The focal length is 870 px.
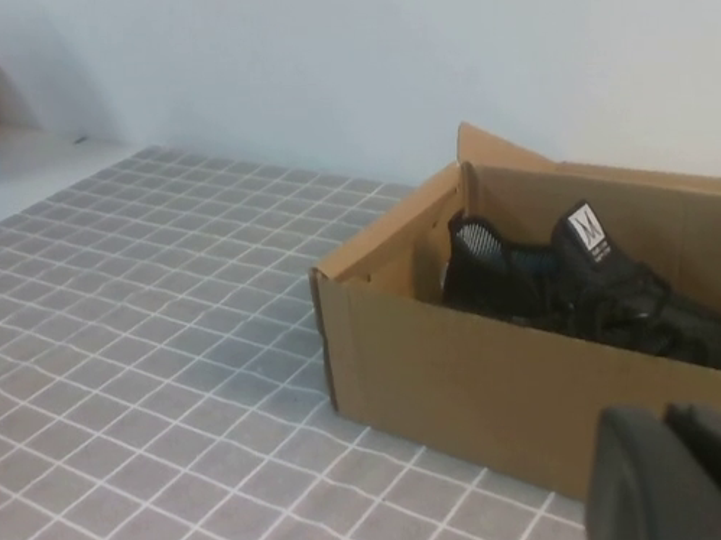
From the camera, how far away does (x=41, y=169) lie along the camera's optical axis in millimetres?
1251

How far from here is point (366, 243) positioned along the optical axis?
25.19 inches

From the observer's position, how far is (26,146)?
53.18 inches

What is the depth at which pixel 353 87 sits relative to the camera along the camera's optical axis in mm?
1015

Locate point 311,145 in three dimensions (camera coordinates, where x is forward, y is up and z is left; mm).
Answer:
(1093, 157, 62)

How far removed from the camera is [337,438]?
0.634m

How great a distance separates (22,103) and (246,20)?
0.532 m

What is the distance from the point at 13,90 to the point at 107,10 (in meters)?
0.306

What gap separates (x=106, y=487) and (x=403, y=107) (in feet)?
1.817

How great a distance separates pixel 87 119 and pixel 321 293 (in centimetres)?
85.7

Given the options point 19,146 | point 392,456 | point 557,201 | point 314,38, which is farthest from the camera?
point 19,146

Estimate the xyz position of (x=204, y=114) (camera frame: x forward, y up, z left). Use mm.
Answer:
(1176, 210, 211)

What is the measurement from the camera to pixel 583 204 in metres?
0.635

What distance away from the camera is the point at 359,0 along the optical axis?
95.6 cm

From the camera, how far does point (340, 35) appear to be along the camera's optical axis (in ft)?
3.254

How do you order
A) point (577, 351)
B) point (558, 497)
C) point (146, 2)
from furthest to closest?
point (146, 2) → point (558, 497) → point (577, 351)

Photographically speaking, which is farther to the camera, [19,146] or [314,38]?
[19,146]

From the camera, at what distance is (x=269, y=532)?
55.6 cm

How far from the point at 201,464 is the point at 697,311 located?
0.367m

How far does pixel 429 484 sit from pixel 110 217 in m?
0.635

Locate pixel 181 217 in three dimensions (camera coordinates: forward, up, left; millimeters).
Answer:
(1036, 63, 215)

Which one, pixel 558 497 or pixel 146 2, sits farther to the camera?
pixel 146 2

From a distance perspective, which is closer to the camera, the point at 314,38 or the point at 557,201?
the point at 557,201
